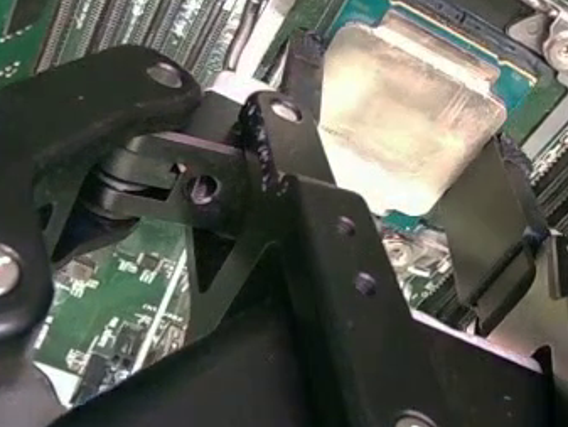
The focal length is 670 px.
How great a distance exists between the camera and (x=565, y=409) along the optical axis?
0.08 meters

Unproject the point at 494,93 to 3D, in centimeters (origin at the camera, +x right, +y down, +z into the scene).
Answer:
(4.6, -2.6, 14.1)

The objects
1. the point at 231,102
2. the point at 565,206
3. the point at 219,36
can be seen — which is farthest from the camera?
the point at 565,206

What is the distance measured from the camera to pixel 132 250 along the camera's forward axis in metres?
0.20

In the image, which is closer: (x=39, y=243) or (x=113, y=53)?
(x=39, y=243)

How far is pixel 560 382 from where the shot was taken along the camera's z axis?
8.7cm

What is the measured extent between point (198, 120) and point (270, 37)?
0.04 m

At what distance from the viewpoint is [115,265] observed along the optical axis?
20.1 cm

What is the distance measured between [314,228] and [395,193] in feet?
0.26

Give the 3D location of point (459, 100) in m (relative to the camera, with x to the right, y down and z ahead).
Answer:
(0.038, -0.024, 0.140)

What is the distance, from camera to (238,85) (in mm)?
125

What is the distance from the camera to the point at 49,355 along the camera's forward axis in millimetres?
230

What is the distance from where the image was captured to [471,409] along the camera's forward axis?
0.260ft

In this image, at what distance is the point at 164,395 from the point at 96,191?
0.04 meters

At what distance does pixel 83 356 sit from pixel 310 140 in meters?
0.15

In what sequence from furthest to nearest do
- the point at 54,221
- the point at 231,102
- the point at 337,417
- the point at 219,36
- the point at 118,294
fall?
the point at 118,294, the point at 219,36, the point at 231,102, the point at 54,221, the point at 337,417

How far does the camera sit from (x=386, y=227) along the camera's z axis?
0.564 ft

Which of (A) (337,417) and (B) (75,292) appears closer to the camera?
(A) (337,417)

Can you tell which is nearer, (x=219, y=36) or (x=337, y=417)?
(x=337, y=417)

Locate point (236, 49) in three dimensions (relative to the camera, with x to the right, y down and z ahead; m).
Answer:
(-0.010, -0.037, 0.150)

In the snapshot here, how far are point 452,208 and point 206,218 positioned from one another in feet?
0.22

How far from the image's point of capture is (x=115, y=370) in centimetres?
23.2

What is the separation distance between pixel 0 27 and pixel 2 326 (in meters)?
0.09
